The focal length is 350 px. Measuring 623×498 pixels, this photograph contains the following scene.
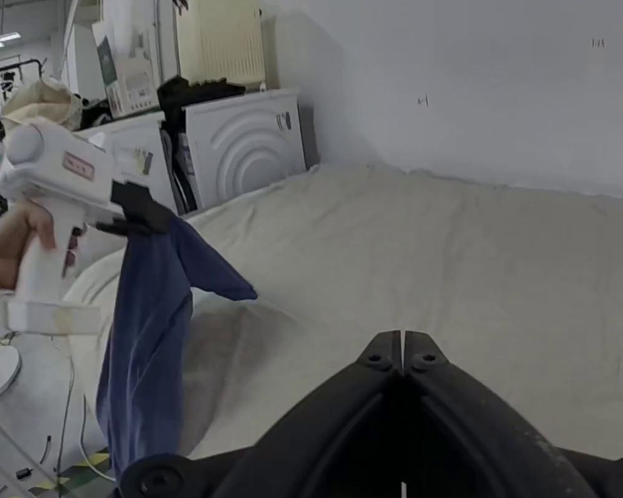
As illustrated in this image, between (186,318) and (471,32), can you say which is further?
(471,32)

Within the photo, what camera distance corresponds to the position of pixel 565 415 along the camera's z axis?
0.30 m

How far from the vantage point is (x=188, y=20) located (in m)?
1.35

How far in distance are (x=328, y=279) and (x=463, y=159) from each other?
807 millimetres

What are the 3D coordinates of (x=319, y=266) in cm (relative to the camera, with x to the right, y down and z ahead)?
(1.6, 3.5, 72.6)

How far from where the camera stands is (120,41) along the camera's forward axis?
101.0 cm

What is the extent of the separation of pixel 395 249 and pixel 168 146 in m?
0.95

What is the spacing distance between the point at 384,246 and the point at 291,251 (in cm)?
21.0

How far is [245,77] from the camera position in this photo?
156.8cm

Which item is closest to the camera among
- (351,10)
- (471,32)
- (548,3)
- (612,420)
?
(612,420)

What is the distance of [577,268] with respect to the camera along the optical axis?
51.4 centimetres

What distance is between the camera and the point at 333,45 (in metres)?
1.40

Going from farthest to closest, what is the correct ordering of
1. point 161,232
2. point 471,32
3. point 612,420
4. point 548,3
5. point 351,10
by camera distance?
1. point 351,10
2. point 471,32
3. point 548,3
4. point 161,232
5. point 612,420

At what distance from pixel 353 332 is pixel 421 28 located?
110.9cm

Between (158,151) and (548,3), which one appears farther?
(158,151)

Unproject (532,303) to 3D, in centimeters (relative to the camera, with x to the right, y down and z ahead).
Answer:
(33.8, 10.0, 47.7)

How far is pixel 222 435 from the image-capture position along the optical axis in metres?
0.41

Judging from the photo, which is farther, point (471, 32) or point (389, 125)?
point (389, 125)

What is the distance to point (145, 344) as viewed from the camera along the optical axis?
39.7cm

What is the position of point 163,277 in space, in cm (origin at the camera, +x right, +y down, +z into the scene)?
(-18.8, 4.1, 43.0)

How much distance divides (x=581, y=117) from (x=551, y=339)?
806 millimetres

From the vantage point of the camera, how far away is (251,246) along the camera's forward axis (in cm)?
85.6

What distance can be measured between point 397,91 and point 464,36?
1.172 ft
